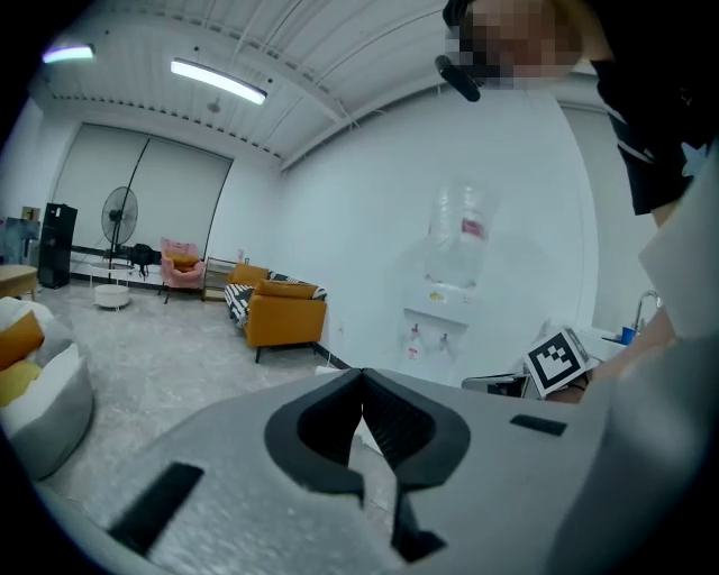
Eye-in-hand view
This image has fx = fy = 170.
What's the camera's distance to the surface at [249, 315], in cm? About 110.7 centimetres
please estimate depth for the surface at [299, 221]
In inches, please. About 86.9 inches
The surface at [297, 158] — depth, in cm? About 257.7 centimetres
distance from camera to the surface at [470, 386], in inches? About 8.3 inches
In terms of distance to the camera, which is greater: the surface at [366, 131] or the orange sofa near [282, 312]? The surface at [366, 131]
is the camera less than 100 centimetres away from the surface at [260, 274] No
